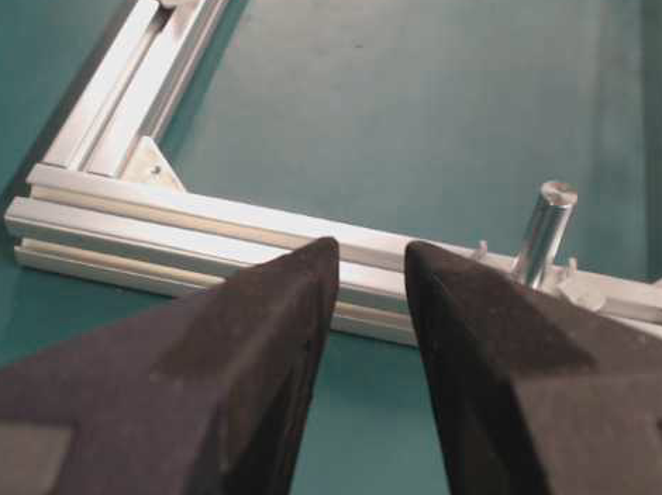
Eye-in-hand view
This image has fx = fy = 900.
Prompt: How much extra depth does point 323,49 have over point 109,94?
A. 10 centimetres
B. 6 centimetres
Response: B.

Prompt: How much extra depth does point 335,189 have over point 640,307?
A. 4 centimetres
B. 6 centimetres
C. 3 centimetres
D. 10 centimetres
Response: B.

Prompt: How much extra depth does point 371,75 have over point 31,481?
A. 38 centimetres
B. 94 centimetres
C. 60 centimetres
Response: A.

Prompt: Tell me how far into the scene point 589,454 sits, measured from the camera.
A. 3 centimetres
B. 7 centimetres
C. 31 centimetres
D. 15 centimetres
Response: B.

